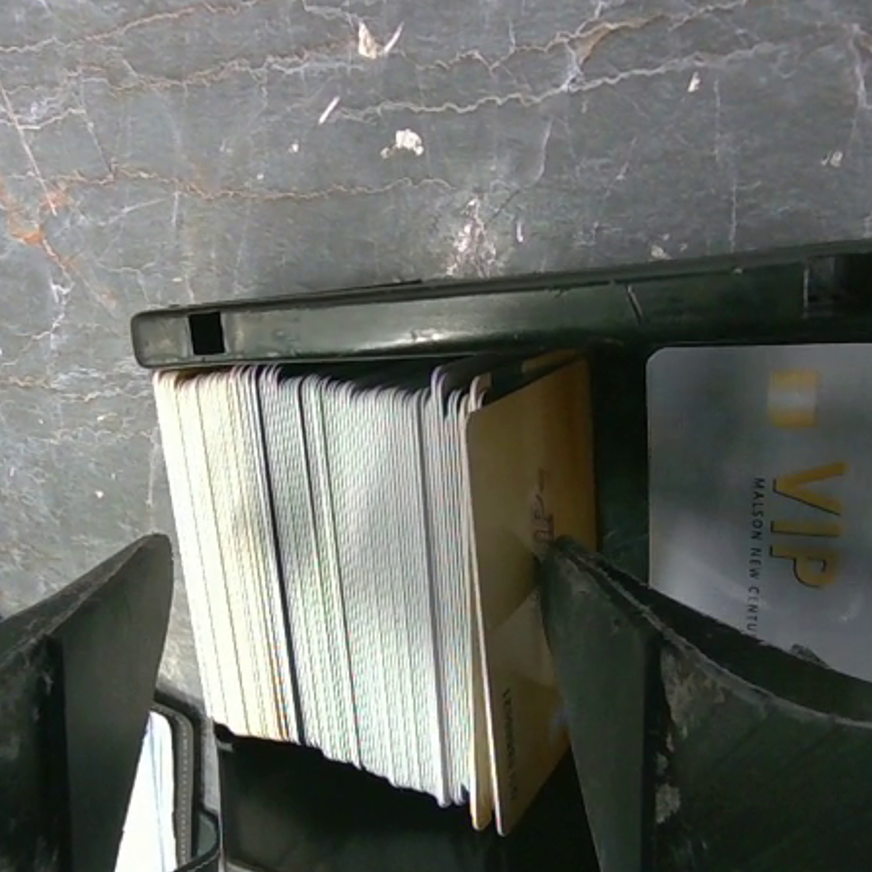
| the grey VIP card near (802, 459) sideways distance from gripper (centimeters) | right 9.1 |
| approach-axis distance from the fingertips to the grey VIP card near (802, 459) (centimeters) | 1.5 |
